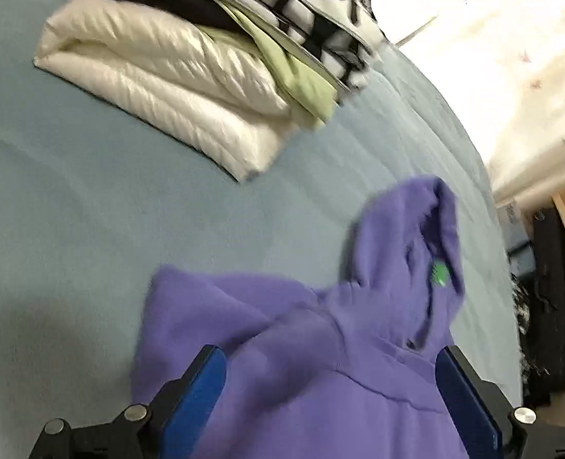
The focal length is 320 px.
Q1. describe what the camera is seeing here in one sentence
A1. A gripper is positioned over a crumpled garment on a blue-grey surface, with a stack of folded textiles and some pale fabric further back.

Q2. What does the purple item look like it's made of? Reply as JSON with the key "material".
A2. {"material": "fabric"}

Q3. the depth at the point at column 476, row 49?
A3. 87 centimeters

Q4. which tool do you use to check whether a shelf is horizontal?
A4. a spirit level

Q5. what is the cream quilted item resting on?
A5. The cream quilted item is resting on the blue-grey surface.

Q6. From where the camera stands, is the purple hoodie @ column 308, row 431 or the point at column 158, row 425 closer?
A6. the point at column 158, row 425

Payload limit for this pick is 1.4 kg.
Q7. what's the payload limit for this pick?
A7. The payload limit for this pick is 1.4 kg.

